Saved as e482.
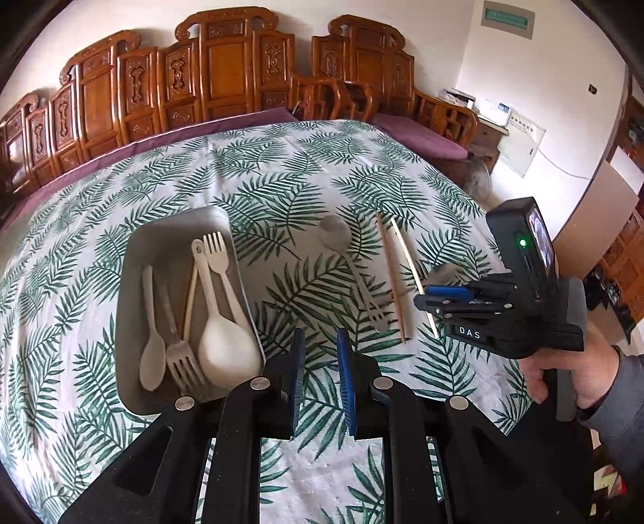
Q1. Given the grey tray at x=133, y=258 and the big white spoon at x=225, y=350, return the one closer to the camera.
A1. The big white spoon.

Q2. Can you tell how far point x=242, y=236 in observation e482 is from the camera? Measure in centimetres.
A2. 30.5 centimetres.

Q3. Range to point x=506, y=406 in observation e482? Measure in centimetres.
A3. 18.6 centimetres.

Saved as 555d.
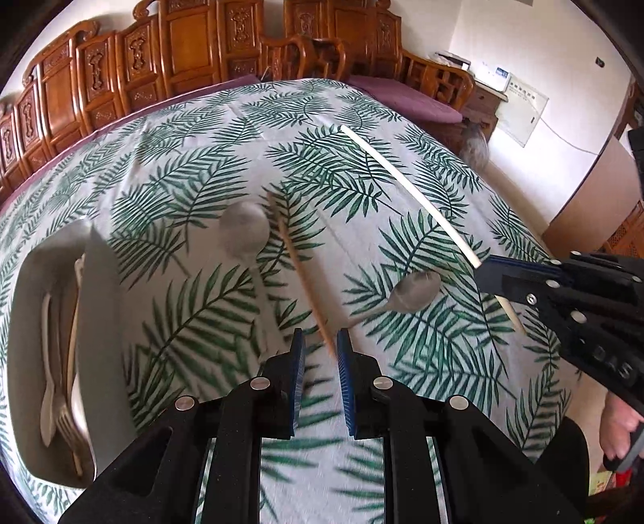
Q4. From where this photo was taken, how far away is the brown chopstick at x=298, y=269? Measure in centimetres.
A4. 19.1 centimetres.

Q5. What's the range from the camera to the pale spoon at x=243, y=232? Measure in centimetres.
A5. 19.6 centimetres.

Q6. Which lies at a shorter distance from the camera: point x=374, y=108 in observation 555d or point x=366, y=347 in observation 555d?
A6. Point x=366, y=347 in observation 555d.

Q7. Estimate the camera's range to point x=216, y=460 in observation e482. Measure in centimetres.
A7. 4.5 centimetres.

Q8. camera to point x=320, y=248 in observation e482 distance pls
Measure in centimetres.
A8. 30.3 centimetres.

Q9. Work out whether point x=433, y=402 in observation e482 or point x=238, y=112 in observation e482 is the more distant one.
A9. Point x=238, y=112 in observation e482.

